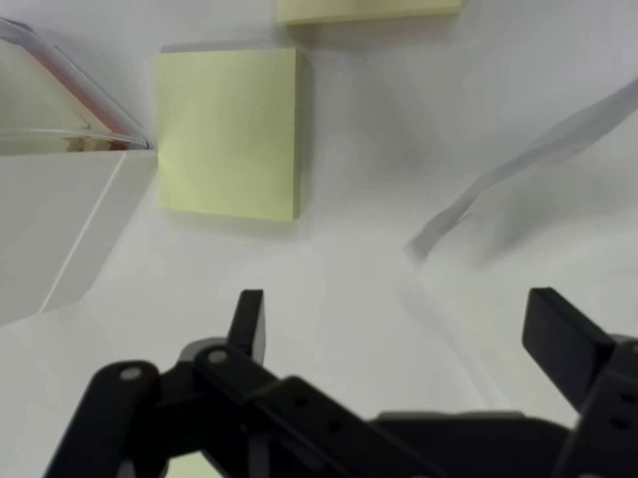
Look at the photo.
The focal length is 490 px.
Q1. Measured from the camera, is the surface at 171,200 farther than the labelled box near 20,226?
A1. yes

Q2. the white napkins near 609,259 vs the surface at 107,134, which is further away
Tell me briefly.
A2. It's the surface at 107,134.

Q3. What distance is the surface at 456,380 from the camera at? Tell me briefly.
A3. 22.7 cm or so.

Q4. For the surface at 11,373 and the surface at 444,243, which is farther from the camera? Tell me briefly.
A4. That's the surface at 11,373.

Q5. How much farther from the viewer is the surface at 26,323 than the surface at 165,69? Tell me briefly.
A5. Something like 9.7 cm.

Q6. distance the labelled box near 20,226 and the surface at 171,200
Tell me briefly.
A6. Straight line: 7.0 cm.

